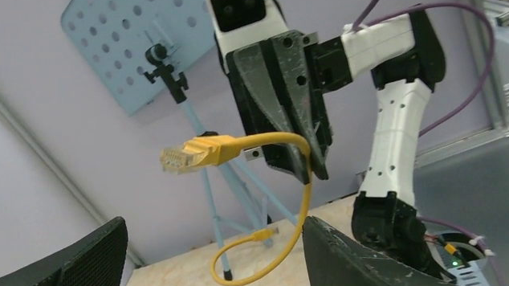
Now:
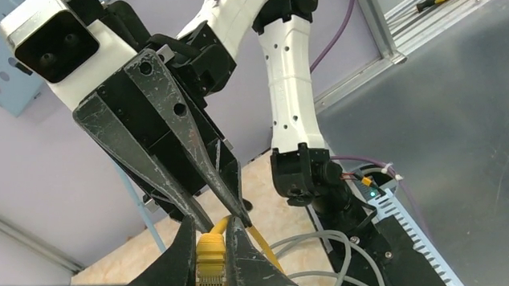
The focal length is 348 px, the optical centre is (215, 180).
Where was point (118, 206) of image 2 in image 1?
[191, 215]
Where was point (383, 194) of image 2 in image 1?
[467, 265]
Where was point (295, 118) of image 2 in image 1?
[391, 168]
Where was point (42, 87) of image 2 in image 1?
[158, 95]
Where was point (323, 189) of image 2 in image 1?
[402, 243]
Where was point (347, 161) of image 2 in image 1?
[430, 224]
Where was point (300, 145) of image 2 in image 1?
[390, 193]
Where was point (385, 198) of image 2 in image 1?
[469, 270]
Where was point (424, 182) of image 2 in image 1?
out of view
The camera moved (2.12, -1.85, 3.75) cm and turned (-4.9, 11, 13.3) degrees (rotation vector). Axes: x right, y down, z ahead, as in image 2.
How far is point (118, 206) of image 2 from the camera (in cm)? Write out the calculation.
Same point in image 1: (191, 215)
Lens distortion: small
Corrected for the turn = (191, 215) rotated by (4.9, -11, -13.3) degrees = (129, 198)
Parallax in x = 129 - 118 = 11 px
Pixels from centre = 129 - 215 = -86 px
Depth = (focal length · move right - pixels from centre · move ahead) / parallax = (348 · 2.12 - (-86) · 3.75) / 11 = (737.76 - (-322.5)) / 11 = 1060.26 / 11 = 96.4 cm
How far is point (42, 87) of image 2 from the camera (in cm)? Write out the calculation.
Same point in image 1: (158, 95)
Lens distortion: small
Corrected for the turn = (158, 95) rotated by (4.9, -11, -13.3) degrees = (61, 82)
Parallax in x = 61 - 42 = 19 px
Pixels from centre = 61 - 215 = -154 px
Depth = (focal length · move right - pixels from centre · move ahead) / parallax = (348 · 2.12 - (-154) · 3.75) / 19 = (737.76 - (-577.5)) / 19 = 1315.26 / 19 = 69.2 cm
